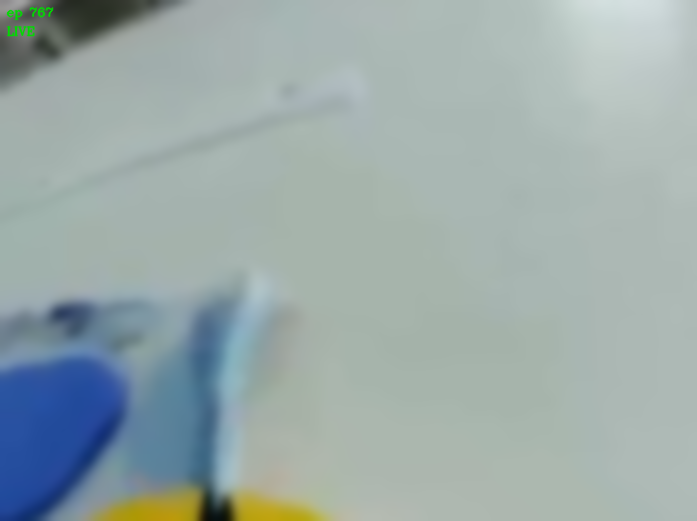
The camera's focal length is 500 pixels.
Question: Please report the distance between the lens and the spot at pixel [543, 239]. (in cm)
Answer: 17 cm.

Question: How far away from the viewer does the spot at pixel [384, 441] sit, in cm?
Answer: 13 cm.

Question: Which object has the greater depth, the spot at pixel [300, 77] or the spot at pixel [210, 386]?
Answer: The spot at pixel [300, 77].

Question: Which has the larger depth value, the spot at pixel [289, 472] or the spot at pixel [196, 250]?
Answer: The spot at pixel [196, 250].

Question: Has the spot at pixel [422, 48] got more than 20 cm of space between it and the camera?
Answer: Yes.

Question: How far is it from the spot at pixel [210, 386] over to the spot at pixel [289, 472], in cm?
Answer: 4 cm.

